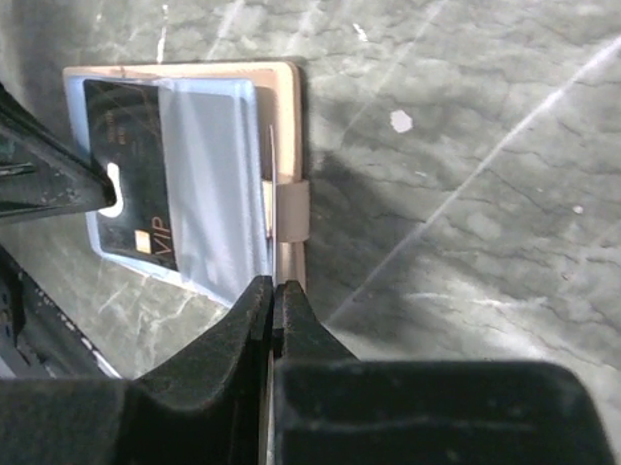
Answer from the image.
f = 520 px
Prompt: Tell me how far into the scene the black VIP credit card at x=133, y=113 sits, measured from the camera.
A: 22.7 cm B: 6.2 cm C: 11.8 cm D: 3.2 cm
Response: A: 22.7 cm

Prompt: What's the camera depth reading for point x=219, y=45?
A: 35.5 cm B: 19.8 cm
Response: B: 19.8 cm

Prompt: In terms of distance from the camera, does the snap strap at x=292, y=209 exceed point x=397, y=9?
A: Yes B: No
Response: A: Yes

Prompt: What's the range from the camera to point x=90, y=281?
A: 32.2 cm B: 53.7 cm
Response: A: 32.2 cm

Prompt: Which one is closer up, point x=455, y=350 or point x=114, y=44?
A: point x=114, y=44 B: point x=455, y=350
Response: B: point x=455, y=350

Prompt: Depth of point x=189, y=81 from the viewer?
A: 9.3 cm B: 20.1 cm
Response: B: 20.1 cm

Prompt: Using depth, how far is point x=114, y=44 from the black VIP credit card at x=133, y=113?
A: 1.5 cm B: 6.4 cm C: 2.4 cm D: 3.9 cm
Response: D: 3.9 cm

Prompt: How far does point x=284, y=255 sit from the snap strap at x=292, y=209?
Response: 1.8 cm

